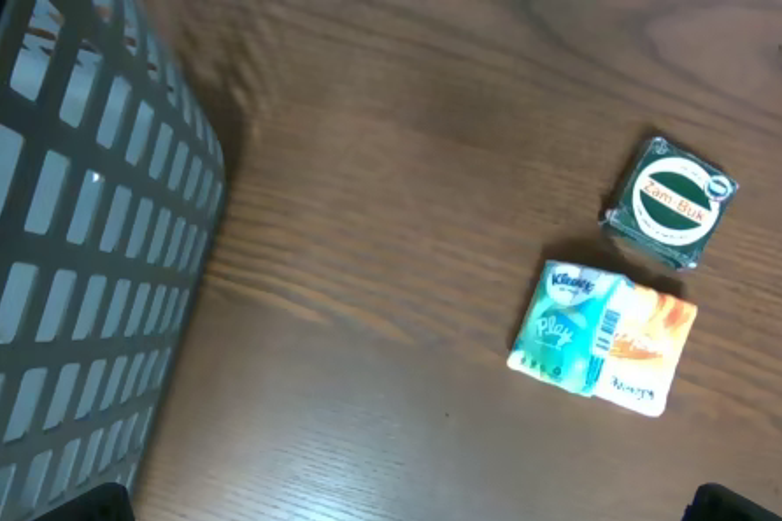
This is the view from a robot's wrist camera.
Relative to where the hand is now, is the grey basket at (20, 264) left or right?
Should be left.
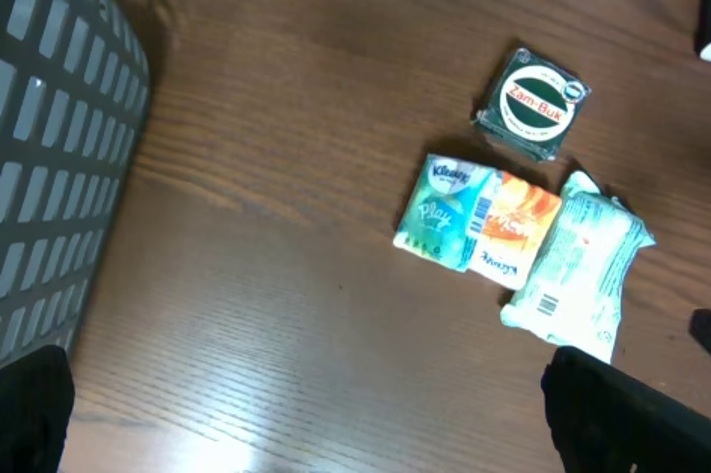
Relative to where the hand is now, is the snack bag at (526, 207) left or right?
Should be right.
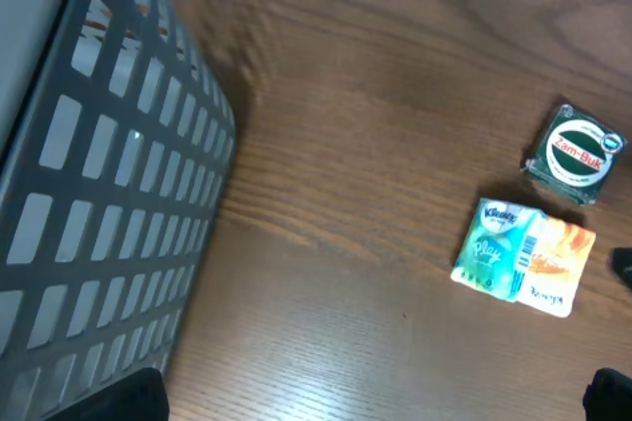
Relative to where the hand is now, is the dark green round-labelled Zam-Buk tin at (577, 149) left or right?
Should be right.
